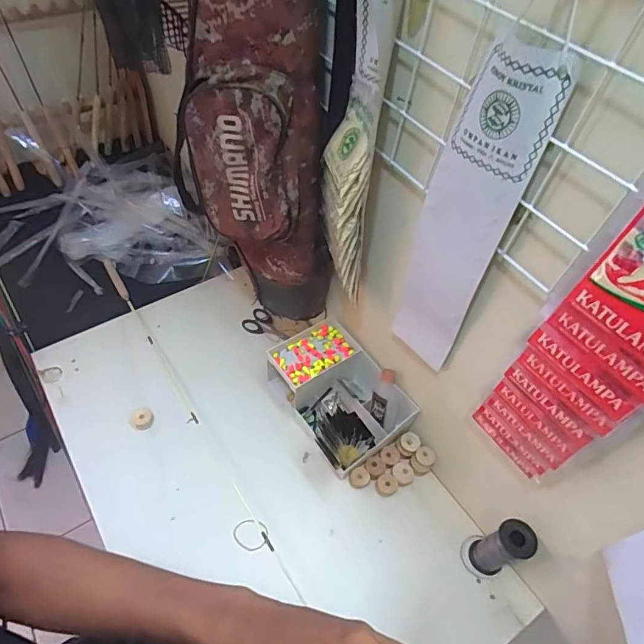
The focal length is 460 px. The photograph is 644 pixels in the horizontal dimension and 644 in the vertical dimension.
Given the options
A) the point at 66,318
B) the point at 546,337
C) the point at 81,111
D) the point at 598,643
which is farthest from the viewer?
the point at 81,111

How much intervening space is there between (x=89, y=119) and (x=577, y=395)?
125.4 cm

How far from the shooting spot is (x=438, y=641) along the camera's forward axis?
62.4 centimetres

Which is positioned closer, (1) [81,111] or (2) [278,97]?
(2) [278,97]

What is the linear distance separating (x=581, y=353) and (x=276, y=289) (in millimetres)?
492

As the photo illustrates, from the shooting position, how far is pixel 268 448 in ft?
2.51

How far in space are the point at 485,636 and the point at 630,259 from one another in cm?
55.0

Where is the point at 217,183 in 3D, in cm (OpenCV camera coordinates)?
(-14.6, -19.0, 63.3)

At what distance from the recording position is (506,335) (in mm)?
577

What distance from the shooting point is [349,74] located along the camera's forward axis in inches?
21.66

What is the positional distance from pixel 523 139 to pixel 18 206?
107.0 centimetres

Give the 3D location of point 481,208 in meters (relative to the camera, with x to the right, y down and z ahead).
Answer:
(0.151, -0.109, 0.457)

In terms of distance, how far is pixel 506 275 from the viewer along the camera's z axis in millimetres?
505

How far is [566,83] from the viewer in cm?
36.4

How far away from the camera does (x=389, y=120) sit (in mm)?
542

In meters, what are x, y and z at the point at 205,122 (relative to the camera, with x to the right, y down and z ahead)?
(-0.150, -0.253, 0.586)

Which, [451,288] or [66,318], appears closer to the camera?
[451,288]

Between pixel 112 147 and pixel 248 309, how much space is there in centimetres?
74.7

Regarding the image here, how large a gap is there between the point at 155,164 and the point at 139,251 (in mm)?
289

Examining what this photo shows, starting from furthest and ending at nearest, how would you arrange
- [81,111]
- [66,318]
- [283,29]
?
[81,111] > [66,318] > [283,29]

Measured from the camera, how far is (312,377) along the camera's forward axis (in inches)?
29.96

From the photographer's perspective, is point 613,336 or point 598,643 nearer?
point 613,336

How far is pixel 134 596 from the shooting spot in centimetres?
32.8
